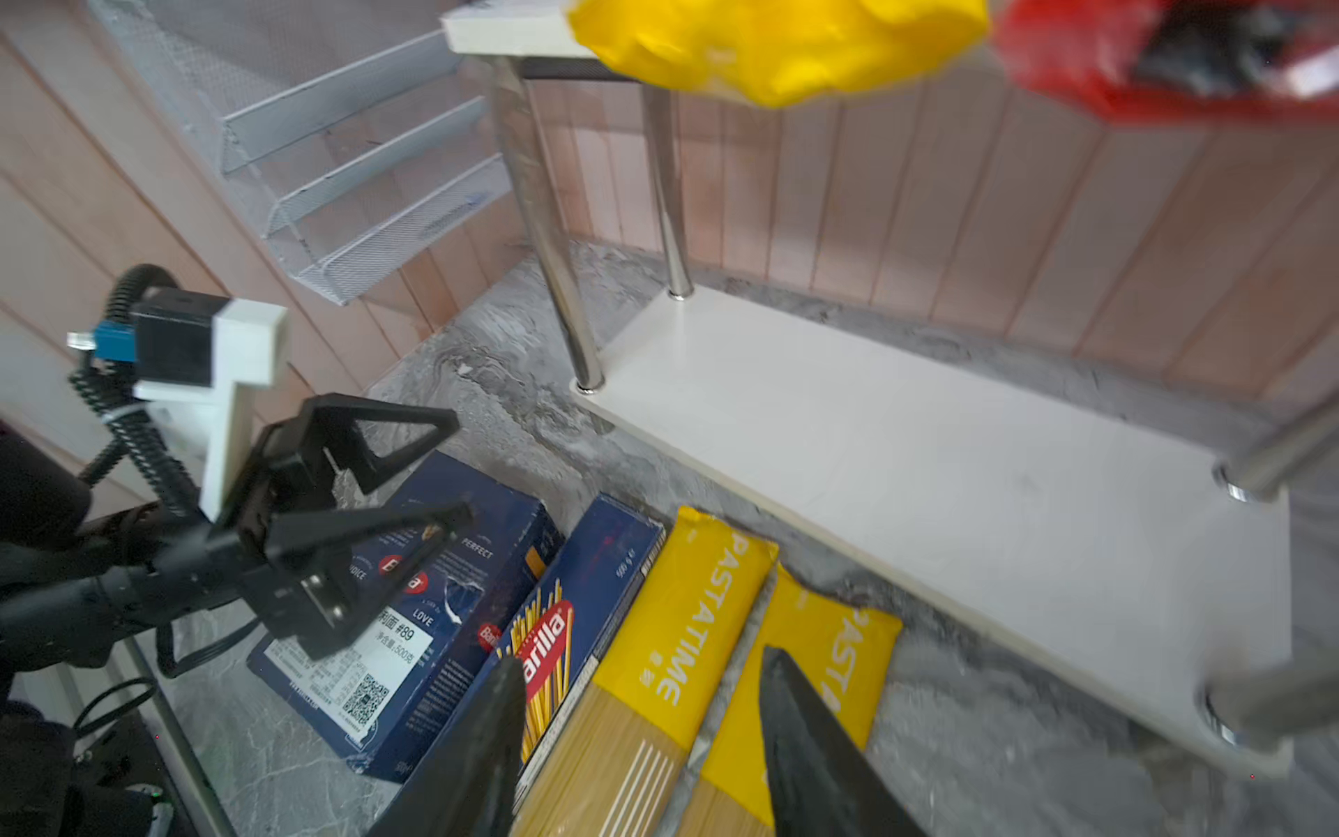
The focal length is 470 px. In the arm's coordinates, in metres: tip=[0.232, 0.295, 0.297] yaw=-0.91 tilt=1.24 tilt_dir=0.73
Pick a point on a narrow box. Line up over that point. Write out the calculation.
Narrow box: pixel (581, 601)
Spot straight below the gripper: (709, 814)
Error right in the picture ≈ -0.083 m
Error up in the picture ≈ 0.119 m
Picture right, in the arm's axes = (cos(yaw), sin(yaw)) = (cos(-0.91), sin(-0.91)) = (0.614, -0.790)
Picture up, in the arm's axes = (-sin(yaw), cos(yaw)) = (0.790, 0.614)
Move = error right * picture right + error up * picture up = -0.083 * (0.614, -0.790) + 0.119 * (0.790, 0.614) = (0.043, 0.139) m
Target = tip + move = (0.232, 0.295) + (0.043, 0.139) = (0.275, 0.434) m
Distance to move = sqrt(0.043^2 + 0.139^2) = 0.145 m
Already lined up (within 0.02 m)? 0.145 >= 0.02, so no
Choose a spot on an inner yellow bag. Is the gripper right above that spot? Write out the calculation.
Inner yellow bag: pixel (682, 616)
Spot straight below the gripper: (709, 814)
Error right in the picture ≈ -0.008 m
Error up in the picture ≈ 0.107 m
Picture right, in the arm's axes = (cos(yaw), sin(yaw)) = (cos(-0.91), sin(-0.91)) = (0.614, -0.790)
Picture up, in the arm's axes = (-sin(yaw), cos(yaw)) = (0.790, 0.614)
Move = error right * picture right + error up * picture up = -0.008 * (0.614, -0.790) + 0.107 * (0.790, 0.614) = (0.080, 0.072) m
Target = tip + move = (0.232, 0.295) + (0.080, 0.072) = (0.312, 0.367) m
Distance to move = sqrt(0.080^2 + 0.072^2) = 0.108 m
Lined up (within 0.02 m)? 0.108 >= 0.02, so no
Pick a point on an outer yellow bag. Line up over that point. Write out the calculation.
Outer yellow bag: pixel (825, 631)
Spot straight below the gripper: (709, 814)
Error right in the picture ≈ 0.092 m
Error up in the picture ≈ 0.092 m
Picture right, in the arm's axes = (cos(yaw), sin(yaw)) = (cos(-0.91), sin(-0.91)) = (0.614, -0.790)
Picture up, in the arm's axes = (-sin(yaw), cos(yaw)) = (0.790, 0.614)
Move = error right * picture right + error up * picture up = 0.092 * (0.614, -0.790) + 0.092 * (0.790, 0.614) = (0.129, -0.016) m
Target = tip + move = (0.232, 0.295) + (0.129, -0.016) = (0.361, 0.279) m
Distance to move = sqrt(0.129^2 + (-0.016)^2) = 0.130 m
Already lined up (within 0.02 m)? 0.130 >= 0.02, so no
